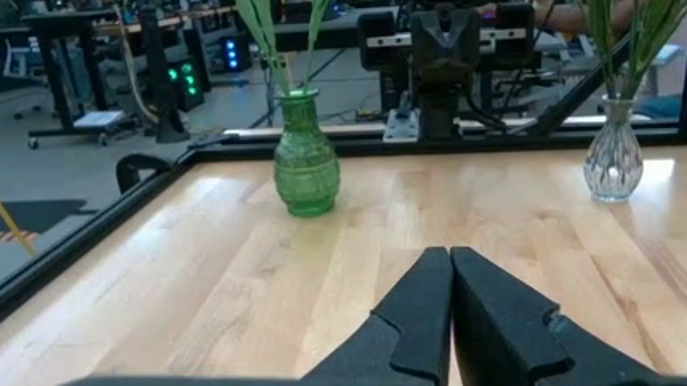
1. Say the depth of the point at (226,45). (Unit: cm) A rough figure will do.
Approximately 559 centimeters.
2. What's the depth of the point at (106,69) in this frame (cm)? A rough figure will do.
Approximately 484 centimeters.
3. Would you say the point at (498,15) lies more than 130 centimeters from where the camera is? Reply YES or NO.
NO
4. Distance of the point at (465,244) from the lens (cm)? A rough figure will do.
It's roughly 48 centimeters from the lens.
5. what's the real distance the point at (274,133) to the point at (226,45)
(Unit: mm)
Best guess: 5067 millimeters.
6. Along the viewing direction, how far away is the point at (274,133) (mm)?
857 millimeters or so.
